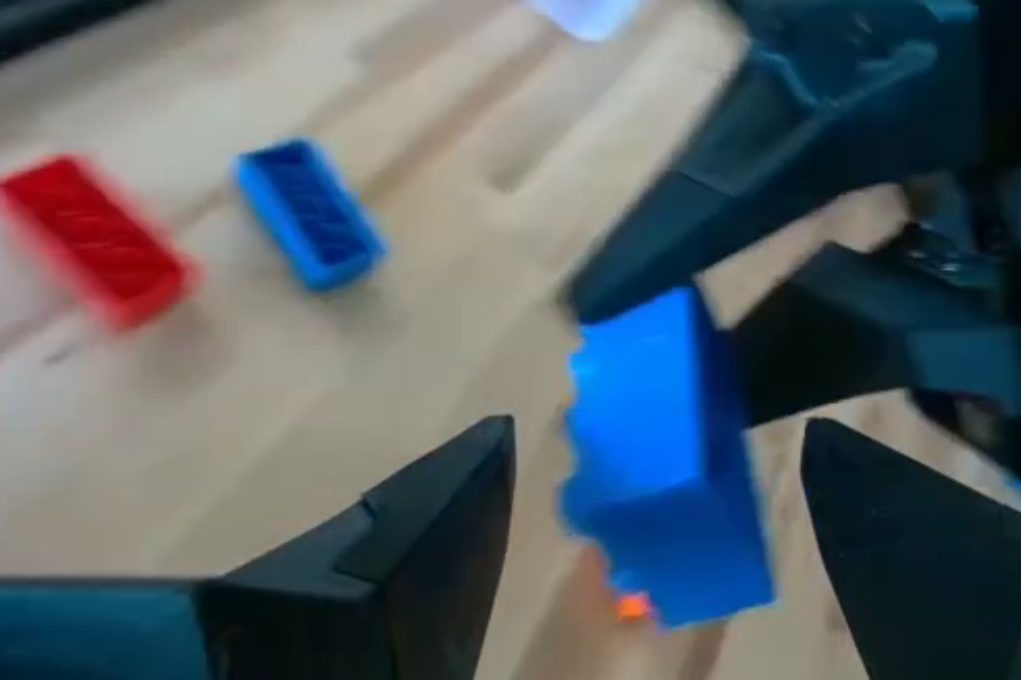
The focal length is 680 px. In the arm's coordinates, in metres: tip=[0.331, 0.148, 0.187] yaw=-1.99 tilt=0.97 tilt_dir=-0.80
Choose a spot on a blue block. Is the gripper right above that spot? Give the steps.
Blue block: pixel (306, 211)
Where the gripper would land: (394, 610)
Error right in the picture ≈ -0.069 m
Error up in the picture ≈ 0.157 m
Picture right, in the arm's axes = (cos(yaw), sin(yaw)) = (cos(-1.99), sin(-1.99)) = (-0.407, -0.913)
Picture up, in the arm's axes = (-sin(yaw), cos(yaw)) = (0.913, -0.407)
Move = error right * picture right + error up * picture up = -0.069 * (-0.407, -0.913) + 0.157 * (0.913, -0.407) = (0.171, -0.001) m
New position = tip + move = (0.331, 0.148) + (0.171, -0.001) = (0.502, 0.147) m
Distance to move = sqrt(0.171^2 + (-0.001)^2) = 0.171 m
Lined up (within 0.02 m)? 0.171 >= 0.02, so no
